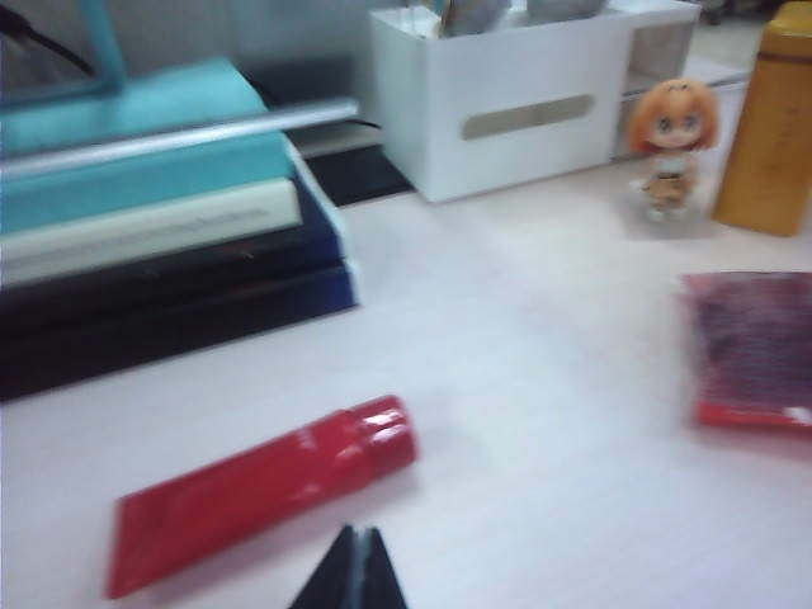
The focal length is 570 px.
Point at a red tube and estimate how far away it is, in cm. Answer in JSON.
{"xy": [259, 486], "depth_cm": 22.5}
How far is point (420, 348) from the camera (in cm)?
32.4
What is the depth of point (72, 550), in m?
0.232
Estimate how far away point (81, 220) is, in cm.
29.7
